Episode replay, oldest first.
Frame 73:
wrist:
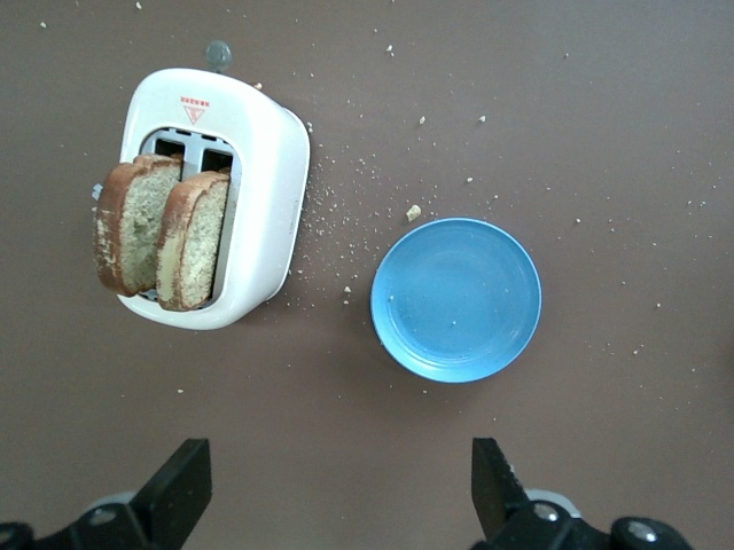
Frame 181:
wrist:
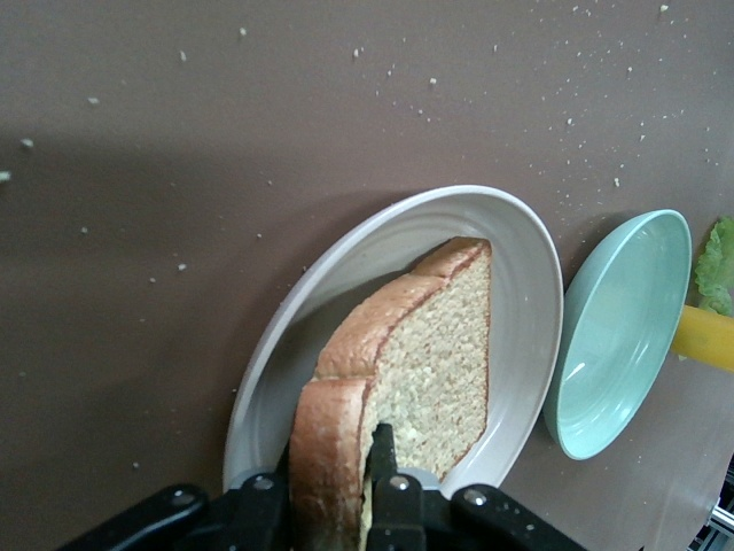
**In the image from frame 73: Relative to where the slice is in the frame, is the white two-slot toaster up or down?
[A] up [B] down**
A

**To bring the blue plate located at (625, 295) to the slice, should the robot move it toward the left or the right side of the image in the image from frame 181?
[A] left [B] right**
A

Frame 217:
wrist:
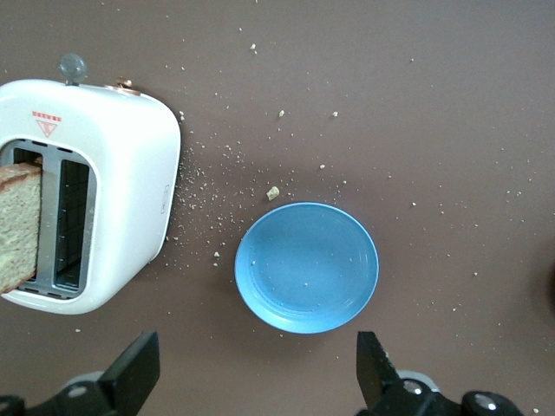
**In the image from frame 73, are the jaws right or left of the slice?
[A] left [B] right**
B

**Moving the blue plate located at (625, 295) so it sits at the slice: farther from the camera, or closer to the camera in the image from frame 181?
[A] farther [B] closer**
B

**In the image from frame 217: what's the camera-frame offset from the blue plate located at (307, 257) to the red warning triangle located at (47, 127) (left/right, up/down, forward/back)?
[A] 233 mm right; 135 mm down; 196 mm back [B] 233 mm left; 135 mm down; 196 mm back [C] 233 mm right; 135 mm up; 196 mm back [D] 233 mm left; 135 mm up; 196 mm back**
D

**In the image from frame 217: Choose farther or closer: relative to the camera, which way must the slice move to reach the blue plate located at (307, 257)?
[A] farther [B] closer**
A

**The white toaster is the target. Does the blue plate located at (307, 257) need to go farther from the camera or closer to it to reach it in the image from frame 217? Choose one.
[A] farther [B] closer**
B

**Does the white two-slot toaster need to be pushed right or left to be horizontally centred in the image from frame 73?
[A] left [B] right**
B

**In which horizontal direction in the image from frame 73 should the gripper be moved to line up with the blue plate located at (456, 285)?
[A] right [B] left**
A

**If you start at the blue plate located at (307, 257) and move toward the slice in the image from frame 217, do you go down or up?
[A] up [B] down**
A

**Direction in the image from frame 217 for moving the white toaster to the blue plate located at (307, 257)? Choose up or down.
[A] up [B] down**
B

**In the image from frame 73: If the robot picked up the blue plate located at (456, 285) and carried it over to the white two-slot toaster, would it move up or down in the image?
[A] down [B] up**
B

